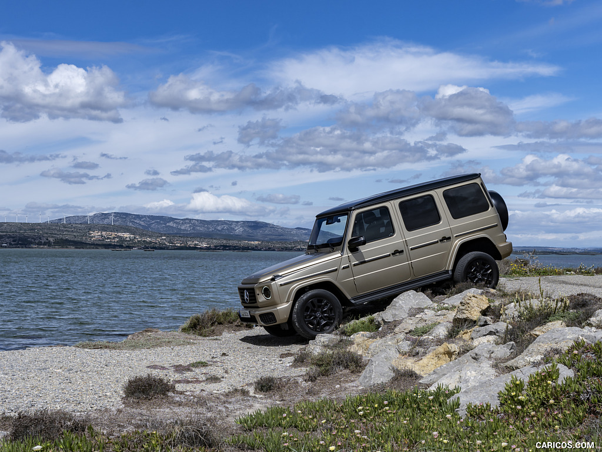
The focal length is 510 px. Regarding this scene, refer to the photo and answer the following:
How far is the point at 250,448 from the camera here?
4586mm

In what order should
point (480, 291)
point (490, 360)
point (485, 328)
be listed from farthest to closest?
point (480, 291) → point (485, 328) → point (490, 360)

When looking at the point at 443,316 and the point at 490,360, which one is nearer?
the point at 490,360

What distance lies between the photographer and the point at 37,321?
19.6 metres

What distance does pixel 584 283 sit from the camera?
640 inches

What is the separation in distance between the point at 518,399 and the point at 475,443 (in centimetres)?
96

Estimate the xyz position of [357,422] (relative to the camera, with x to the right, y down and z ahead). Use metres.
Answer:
(0.56, 1.93, 5.06)

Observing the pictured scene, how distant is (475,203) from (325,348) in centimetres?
503

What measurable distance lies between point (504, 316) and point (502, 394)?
371 centimetres

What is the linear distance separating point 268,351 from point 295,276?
5.64ft

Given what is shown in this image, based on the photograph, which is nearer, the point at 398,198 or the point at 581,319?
the point at 581,319

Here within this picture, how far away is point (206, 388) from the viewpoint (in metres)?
7.70

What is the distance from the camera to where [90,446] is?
4.38 m

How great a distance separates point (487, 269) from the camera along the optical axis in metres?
11.7

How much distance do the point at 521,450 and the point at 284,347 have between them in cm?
747

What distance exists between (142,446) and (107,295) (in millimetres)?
27395

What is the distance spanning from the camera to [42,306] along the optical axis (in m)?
24.4

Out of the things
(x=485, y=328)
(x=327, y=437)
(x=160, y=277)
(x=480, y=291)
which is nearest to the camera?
(x=327, y=437)

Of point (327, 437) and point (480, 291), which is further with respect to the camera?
point (480, 291)

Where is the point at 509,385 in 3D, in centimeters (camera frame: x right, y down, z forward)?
(203, 155, 501)

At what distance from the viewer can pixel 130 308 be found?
77.4ft

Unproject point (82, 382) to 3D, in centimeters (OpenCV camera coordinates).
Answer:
(-331, 238, 779)

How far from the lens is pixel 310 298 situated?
10383mm
